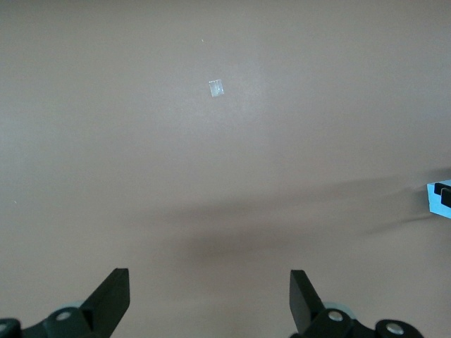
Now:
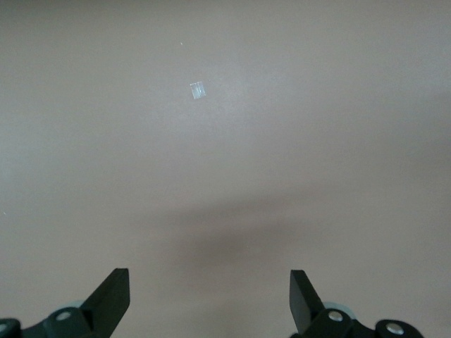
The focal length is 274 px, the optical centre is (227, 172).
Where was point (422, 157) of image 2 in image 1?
[436, 165]
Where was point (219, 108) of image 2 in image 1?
[237, 106]
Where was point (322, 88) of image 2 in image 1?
[340, 92]
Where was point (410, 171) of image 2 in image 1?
[423, 179]
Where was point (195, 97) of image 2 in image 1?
[213, 95]
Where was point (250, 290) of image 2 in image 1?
[258, 290]
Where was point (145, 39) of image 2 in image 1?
[166, 34]
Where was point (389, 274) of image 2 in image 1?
[397, 280]
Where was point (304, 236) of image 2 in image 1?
[315, 238]
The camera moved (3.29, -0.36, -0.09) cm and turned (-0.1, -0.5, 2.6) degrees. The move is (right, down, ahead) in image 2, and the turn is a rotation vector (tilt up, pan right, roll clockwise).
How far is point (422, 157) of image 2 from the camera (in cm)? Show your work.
Match in image 1: (436, 165)
Lens distortion: small
Corrected for the turn = (436, 165) rotated by (0.1, 0.5, -2.6) degrees = (439, 155)
Parallax in x = 439 - 422 = 17 px
Pixels from centre = 439 - 227 = 212 px
Depth = (focal length * move right - pixels from centre * move ahead) / parallax = (274 * 3.29 - 212 * (-0.09)) / 17 = (901.46 - (-19.08)) / 17 = 920.54 / 17 = 54.1 cm
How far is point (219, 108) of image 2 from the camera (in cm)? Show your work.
Match in image 1: (237, 106)
Lens distortion: small
Corrected for the turn = (237, 106) rotated by (0.1, 0.5, -2.6) degrees = (236, 105)
Parallax in x = 236 - 219 = 17 px
Pixels from centre = 236 - 227 = 9 px
Depth = (focal length * move right - pixels from centre * move ahead) / parallax = (274 * 3.29 - 9 * (-0.09)) / 17 = (901.46 - (-0.81)) / 17 = 902.27 / 17 = 53.1 cm
